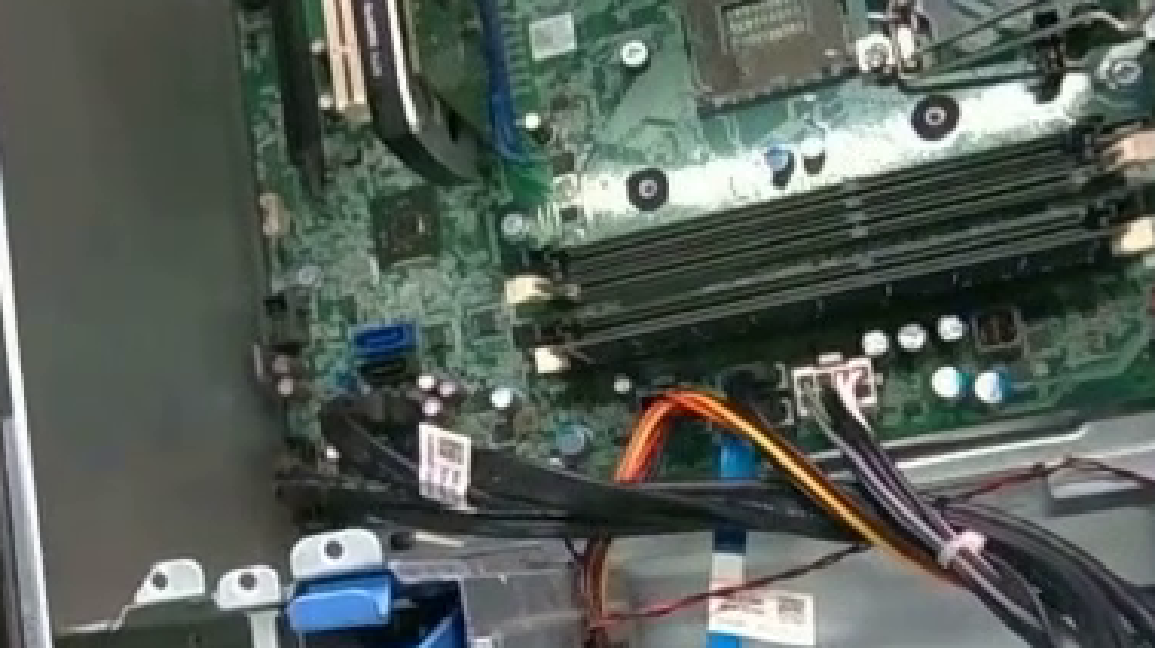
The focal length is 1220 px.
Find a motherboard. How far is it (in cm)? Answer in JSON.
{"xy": [673, 59], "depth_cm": 34.0}
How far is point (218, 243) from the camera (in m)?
0.357
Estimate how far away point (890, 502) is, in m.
0.261
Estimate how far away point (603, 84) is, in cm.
34.7
